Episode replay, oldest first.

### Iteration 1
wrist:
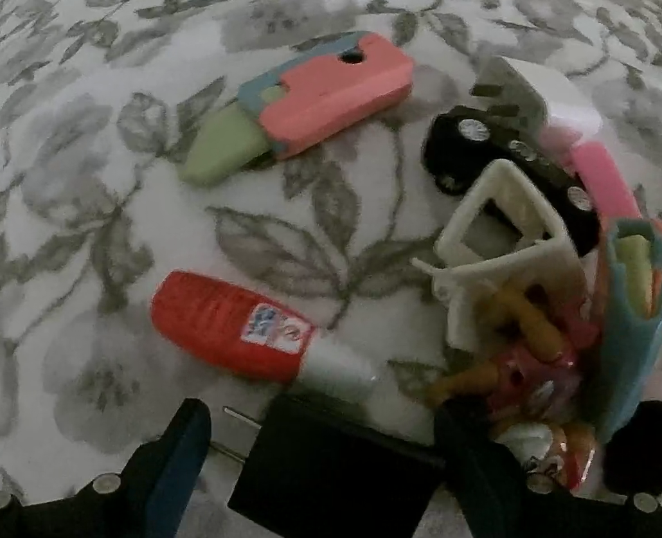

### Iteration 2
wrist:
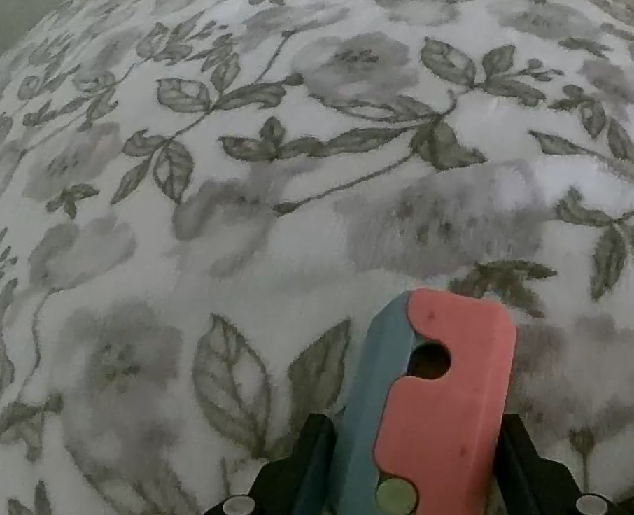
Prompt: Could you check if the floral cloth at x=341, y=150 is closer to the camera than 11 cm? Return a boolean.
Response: False

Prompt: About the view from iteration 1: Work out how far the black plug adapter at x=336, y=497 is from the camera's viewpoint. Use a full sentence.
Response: The camera depth at the black plug adapter at x=336, y=497 is 9.0 cm.

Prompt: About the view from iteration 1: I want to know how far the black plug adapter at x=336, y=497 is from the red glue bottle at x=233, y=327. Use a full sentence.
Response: The direct distance between the black plug adapter at x=336, y=497 and the red glue bottle at x=233, y=327 works out to 5.7 cm.

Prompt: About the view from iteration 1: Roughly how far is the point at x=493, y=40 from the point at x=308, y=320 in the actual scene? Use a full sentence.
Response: Taking depth into account, the point at x=493, y=40 and the point at x=308, y=320 are 17.3 cm apart.

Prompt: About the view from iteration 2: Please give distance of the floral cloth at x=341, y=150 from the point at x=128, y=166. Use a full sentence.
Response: Measured point to point, the floral cloth at x=341, y=150 and the point at x=128, y=166 are 10.9 cm apart.

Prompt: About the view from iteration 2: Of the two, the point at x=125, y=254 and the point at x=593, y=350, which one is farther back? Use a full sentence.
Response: Of the point at x=125, y=254 and the point at x=593, y=350, the more remote from the camera is the point at x=125, y=254.

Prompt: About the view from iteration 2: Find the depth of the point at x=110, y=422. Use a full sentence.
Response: The point at x=110, y=422 lies at roughly 13.3 cm from the camera.

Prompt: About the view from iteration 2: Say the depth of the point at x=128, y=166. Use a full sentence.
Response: Along the camera's viewing axis, the point at x=128, y=166 is 20.2 cm out.

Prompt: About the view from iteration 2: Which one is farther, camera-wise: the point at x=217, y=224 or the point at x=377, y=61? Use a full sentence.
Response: Of the two, the point at x=217, y=224 and the point at x=377, y=61, the farther is the point at x=377, y=61.

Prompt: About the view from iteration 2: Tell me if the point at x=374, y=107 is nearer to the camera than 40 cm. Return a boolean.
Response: True

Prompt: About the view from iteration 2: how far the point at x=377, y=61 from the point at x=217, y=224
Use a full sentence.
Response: The real-world distance between the point at x=377, y=61 and the point at x=217, y=224 is approximately 12.1 cm.

